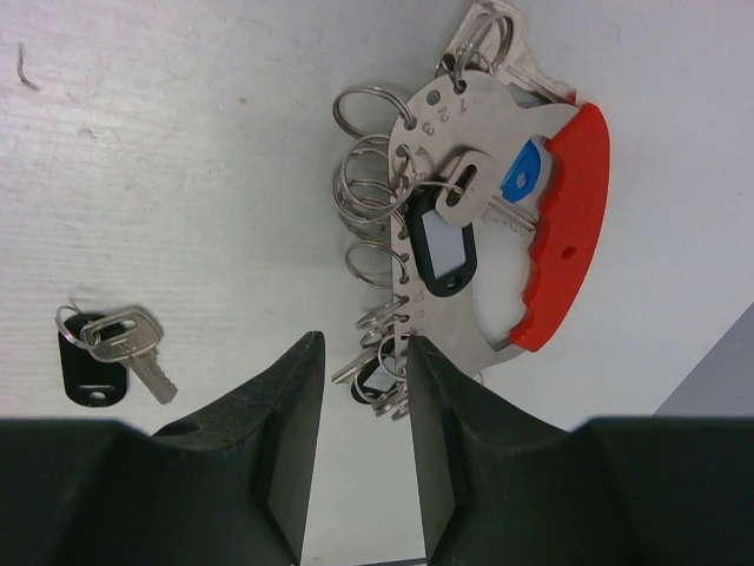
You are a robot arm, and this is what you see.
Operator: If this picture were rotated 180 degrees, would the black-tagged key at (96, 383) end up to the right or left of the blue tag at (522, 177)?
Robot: right
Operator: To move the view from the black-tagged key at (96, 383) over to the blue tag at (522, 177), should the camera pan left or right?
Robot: right
